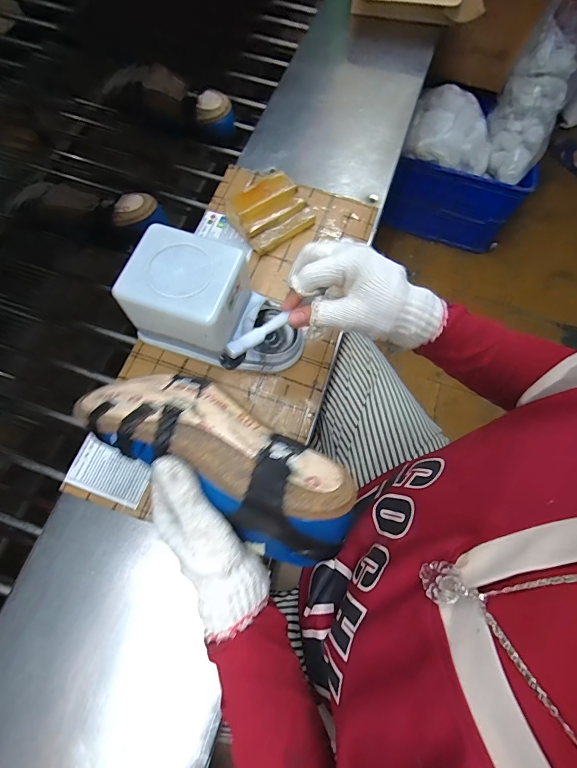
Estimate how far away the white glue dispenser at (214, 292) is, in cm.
40.6
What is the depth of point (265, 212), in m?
0.473
